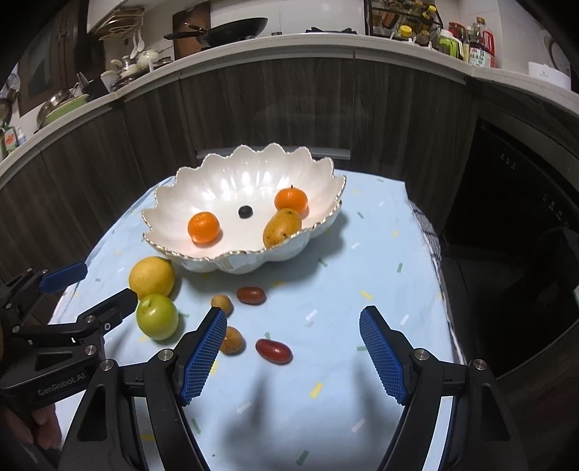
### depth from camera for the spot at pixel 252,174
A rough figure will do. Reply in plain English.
Somewhere near 0.38 m.

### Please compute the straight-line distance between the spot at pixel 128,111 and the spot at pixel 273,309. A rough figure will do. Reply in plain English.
My estimate is 1.04 m.

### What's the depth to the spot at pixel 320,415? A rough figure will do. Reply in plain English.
Looks like 0.15 m.

